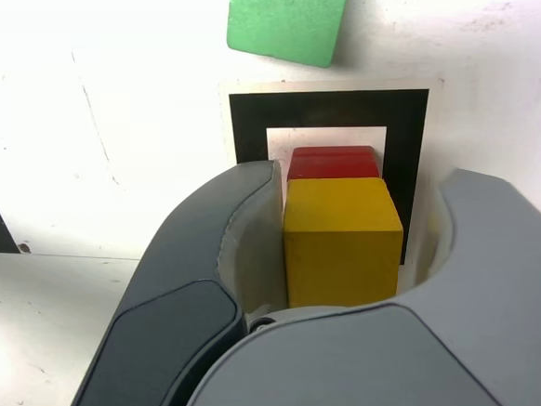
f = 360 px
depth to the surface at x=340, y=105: 7.0 in
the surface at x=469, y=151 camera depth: 7.1 in
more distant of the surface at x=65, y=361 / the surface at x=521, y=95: The surface at x=65, y=361
